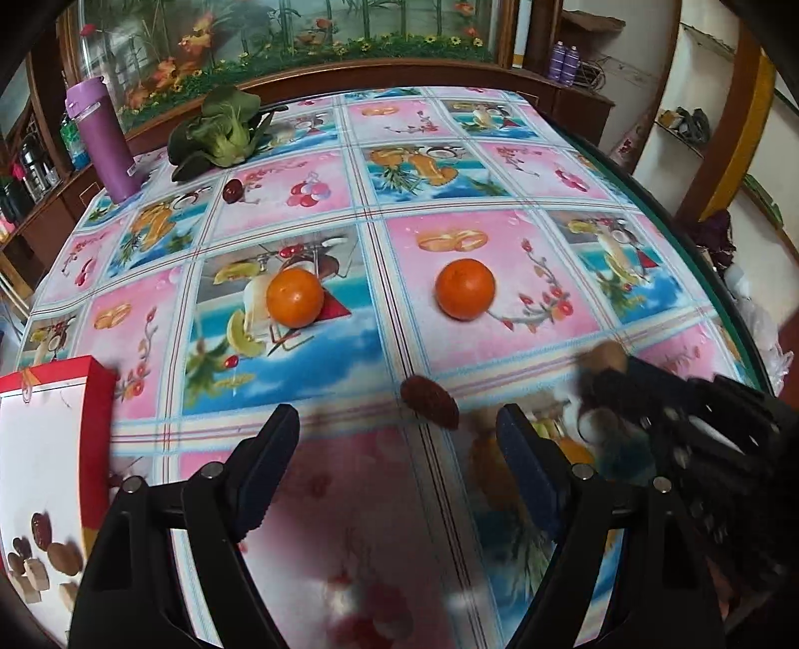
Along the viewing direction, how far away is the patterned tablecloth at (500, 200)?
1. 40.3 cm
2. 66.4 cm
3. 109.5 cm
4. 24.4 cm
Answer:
4
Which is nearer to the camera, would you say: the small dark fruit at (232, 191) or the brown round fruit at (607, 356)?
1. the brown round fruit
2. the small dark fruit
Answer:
1
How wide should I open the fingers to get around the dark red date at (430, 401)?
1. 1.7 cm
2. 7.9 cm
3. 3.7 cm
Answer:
1
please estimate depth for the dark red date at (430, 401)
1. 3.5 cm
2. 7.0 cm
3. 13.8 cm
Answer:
3
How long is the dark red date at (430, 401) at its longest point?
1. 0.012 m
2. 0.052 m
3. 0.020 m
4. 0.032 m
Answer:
4
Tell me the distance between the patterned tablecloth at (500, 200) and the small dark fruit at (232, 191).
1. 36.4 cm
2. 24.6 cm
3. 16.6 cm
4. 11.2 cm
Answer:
2
